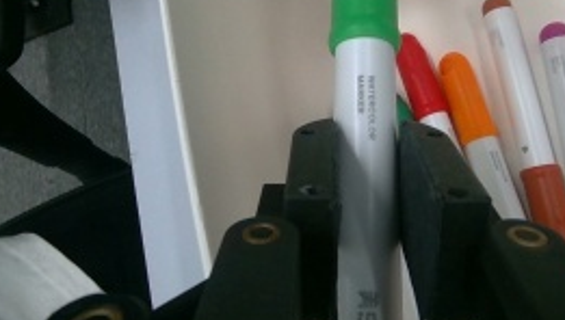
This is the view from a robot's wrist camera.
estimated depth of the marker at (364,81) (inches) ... 4.0
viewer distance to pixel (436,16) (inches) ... 9.3
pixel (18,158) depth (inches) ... 46.3
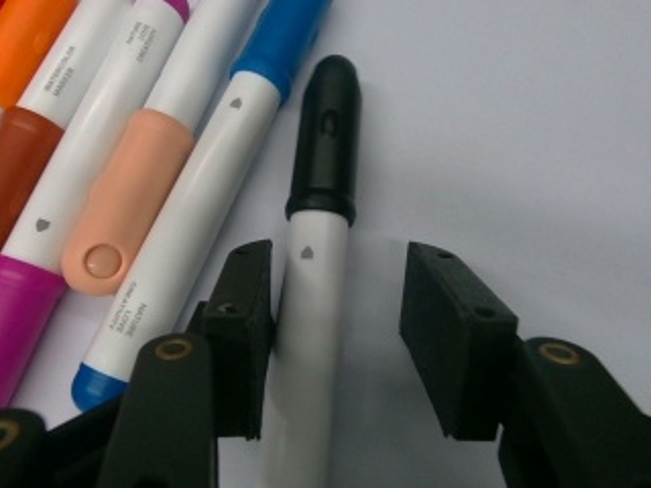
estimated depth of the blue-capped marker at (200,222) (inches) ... 4.3
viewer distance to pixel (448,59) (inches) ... 5.4
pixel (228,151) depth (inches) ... 4.5
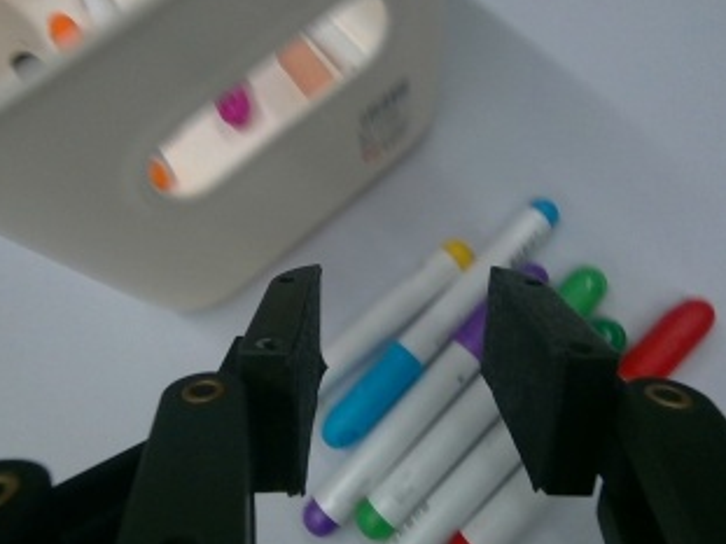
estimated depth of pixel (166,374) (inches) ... 8.8
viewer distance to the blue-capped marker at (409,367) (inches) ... 8.0
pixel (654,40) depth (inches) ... 9.9
